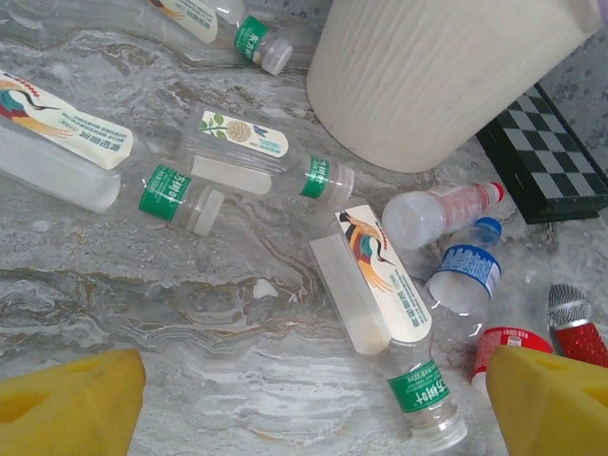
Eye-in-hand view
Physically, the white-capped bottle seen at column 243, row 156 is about 15.9 centimeters in length.
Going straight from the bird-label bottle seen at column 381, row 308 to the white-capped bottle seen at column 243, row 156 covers 16.8 centimeters.
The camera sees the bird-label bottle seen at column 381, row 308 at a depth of 28.3 centimeters.
